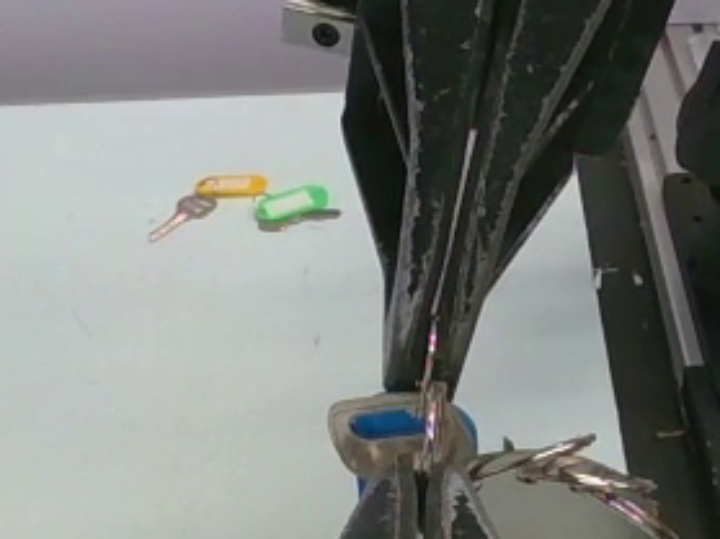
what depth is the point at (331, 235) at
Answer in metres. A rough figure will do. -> Roughly 0.66 metres.
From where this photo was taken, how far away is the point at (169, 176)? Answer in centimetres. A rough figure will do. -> 73 centimetres, roughly.
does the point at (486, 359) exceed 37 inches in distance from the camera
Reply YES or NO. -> NO
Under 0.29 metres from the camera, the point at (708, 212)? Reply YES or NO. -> NO
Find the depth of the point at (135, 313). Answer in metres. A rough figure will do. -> Close to 0.62 metres.
